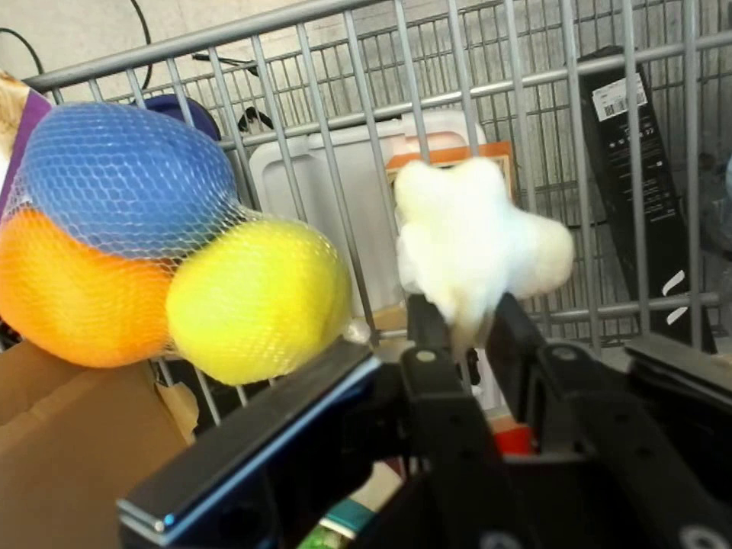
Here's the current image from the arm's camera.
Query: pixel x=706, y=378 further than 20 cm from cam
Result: No
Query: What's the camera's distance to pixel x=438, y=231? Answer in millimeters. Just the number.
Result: 166
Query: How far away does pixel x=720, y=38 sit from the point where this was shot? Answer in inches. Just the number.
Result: 7.9
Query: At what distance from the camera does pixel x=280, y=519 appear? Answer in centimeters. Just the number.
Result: 9.3
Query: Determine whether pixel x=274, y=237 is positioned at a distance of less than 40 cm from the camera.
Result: Yes
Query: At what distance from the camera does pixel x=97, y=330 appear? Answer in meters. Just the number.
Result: 0.234
